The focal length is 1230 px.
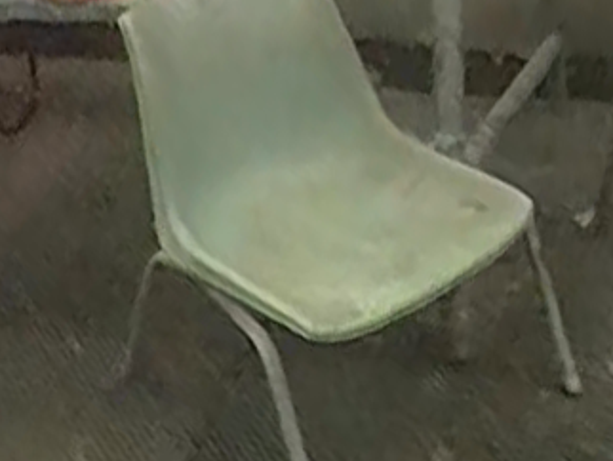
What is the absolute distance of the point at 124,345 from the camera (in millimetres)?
2108

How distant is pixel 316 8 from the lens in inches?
76.24

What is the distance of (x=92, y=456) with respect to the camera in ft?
6.318

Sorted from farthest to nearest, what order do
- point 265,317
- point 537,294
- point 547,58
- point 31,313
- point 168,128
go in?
1. point 547,58
2. point 31,313
3. point 537,294
4. point 168,128
5. point 265,317

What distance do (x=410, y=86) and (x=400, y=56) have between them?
0.387 ft

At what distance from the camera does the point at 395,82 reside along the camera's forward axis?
7.652 ft

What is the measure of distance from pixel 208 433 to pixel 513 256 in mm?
583

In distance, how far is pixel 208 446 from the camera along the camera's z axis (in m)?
1.886

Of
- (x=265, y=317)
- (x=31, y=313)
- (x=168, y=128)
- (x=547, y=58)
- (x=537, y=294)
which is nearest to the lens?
(x=265, y=317)

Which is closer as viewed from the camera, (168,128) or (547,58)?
(168,128)

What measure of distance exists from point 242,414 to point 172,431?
0.390ft

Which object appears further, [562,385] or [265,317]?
[562,385]

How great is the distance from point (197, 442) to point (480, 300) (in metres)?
0.545

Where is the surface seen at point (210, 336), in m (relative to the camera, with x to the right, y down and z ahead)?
(-0.159, 0.175, 2.039)

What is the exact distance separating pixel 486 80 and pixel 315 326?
122.5cm

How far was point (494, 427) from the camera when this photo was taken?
1945 mm

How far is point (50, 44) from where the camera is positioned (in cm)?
281.4

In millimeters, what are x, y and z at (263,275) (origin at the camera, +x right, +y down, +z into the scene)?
(-60, 62, 1716)

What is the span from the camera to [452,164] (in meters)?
1.878

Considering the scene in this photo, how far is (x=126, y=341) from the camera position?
212.3cm

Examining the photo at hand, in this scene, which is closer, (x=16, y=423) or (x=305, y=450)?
(x=305, y=450)

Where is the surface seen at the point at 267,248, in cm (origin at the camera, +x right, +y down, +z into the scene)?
(-5.5, 2.6, 174.0)

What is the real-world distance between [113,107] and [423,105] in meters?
0.767
